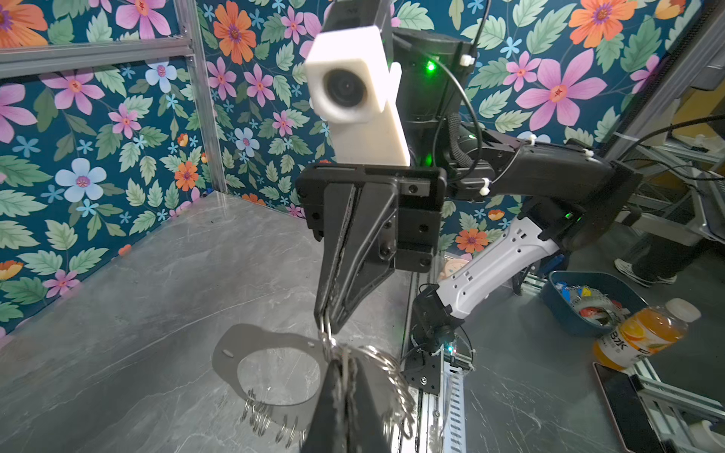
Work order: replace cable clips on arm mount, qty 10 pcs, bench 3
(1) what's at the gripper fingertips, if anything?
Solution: a shiny, silvery metal-looking item
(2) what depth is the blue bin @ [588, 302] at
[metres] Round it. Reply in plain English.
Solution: Measured from the camera, the blue bin @ [588, 302] is 0.67 m away.
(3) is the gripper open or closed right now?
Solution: The gripper looks nearly closed, with its fingertips close together.
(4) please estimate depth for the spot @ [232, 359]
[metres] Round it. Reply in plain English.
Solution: In this image, the depth of the spot @ [232, 359] is roughly 0.49 m.
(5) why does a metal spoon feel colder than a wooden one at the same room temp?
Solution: Metal conducts heat away from your hand faster than wood does.
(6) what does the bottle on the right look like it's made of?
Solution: clear plastic
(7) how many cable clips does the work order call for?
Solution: 10 pcs
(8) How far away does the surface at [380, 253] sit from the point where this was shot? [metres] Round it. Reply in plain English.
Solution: Measured from the camera, the surface at [380, 253] is 0.17 m away.
